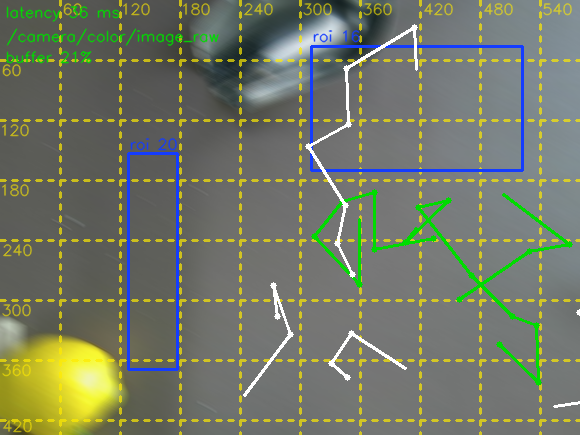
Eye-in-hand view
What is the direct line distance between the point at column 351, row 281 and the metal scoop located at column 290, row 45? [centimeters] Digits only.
19.2
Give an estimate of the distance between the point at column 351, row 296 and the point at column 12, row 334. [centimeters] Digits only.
27.6
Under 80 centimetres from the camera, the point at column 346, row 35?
Yep.
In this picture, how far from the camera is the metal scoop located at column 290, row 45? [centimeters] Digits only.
31.1
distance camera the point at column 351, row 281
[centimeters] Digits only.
35.0
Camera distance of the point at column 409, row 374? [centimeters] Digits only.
35.6
